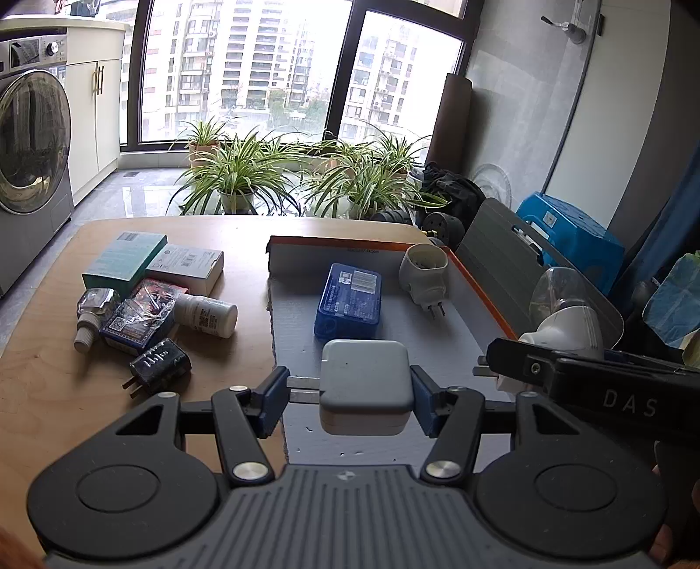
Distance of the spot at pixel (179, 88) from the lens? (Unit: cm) approximately 134.2 cm
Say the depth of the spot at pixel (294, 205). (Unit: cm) approximately 114.8 cm
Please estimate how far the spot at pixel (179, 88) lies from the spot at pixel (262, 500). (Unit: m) approximately 1.996 m
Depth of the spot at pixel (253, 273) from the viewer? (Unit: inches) approximately 14.4 in
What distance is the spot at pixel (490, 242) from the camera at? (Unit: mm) approximately 859 mm
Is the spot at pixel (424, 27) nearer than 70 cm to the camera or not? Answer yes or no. no
